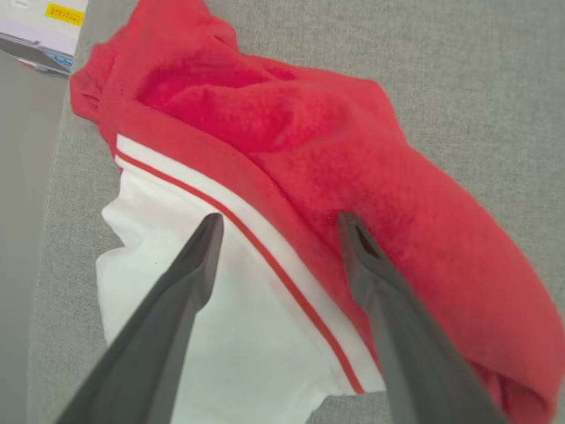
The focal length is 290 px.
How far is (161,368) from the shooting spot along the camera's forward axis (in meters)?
0.06

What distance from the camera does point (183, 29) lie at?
11.6 centimetres

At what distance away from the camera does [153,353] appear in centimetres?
6.0

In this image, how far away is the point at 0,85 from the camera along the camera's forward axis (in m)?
0.52

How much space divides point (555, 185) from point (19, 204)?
75.9 cm

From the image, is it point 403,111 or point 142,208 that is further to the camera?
point 403,111

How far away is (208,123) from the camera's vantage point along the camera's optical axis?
115mm

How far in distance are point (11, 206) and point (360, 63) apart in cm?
69.4

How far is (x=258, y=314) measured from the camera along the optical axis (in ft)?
0.38

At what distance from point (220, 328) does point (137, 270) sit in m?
0.04

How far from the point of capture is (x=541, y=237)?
14.0 centimetres

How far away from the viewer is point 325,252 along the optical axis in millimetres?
108

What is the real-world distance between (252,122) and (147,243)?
0.07 metres

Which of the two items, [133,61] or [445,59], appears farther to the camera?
[445,59]

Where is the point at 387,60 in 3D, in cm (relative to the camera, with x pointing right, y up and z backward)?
(5.3, 7.7, -14.5)

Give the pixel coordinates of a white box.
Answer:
(19, 27)

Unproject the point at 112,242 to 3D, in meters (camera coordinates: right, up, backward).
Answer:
(-0.095, -0.017, -0.156)

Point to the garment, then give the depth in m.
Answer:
[305,135], 0.110 m
